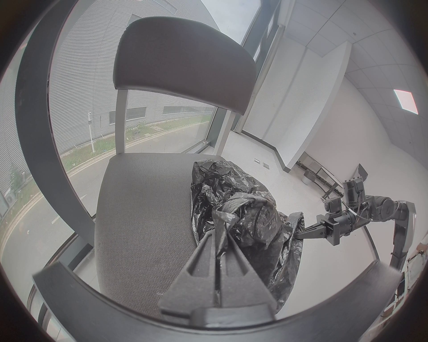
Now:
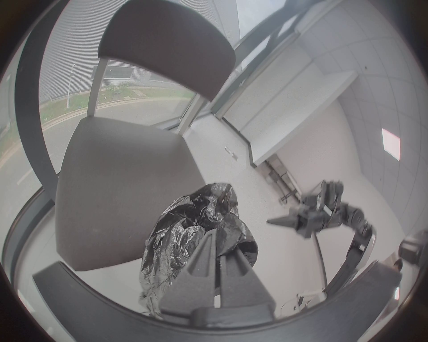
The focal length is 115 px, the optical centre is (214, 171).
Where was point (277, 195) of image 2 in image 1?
[317, 194]
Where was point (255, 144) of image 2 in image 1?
[281, 148]
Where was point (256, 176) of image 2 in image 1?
[291, 179]
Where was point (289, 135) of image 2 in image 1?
[313, 128]
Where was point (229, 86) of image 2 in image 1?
hidden
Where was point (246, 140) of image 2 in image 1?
[271, 147]
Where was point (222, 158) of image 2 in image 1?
[254, 170]
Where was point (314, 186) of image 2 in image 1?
[352, 174]
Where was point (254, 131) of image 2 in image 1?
[276, 136]
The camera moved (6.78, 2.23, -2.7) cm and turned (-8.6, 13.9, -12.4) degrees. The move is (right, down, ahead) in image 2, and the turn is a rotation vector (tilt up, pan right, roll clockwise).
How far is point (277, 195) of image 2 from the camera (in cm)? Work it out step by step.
Match in image 1: (317, 194)
Lens distortion: too large to triangulate
Estimated depth ~ 225.7 cm
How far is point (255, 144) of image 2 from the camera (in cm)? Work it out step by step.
Match in image 1: (281, 148)
Lens distortion: too large to triangulate
Estimated depth ~ 265.6 cm
